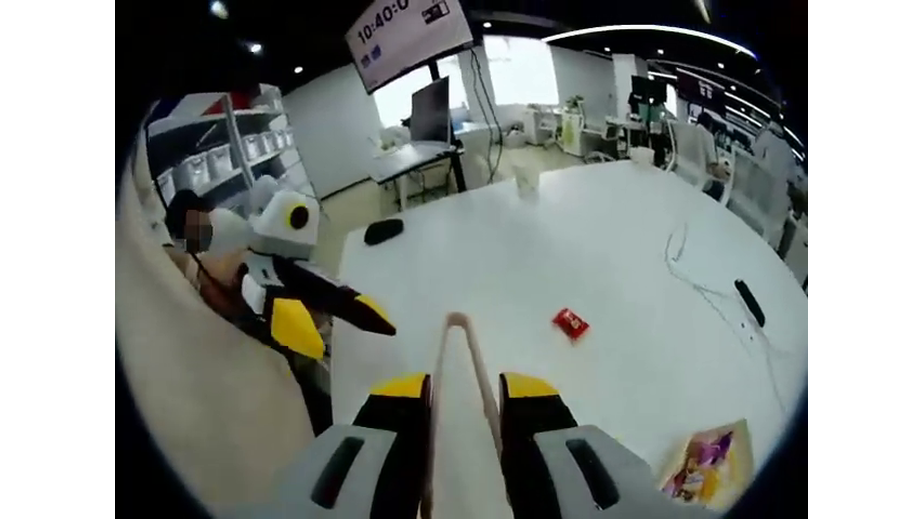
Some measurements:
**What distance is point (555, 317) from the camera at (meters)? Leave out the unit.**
0.27

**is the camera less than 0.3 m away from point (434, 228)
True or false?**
False

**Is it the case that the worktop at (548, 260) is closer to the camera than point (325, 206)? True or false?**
True

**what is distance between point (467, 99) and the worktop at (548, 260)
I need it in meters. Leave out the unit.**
4.76

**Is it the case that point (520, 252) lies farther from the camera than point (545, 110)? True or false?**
False

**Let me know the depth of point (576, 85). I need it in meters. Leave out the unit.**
3.66

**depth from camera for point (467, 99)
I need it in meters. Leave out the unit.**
3.71

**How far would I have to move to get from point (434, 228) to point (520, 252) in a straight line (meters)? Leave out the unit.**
0.21

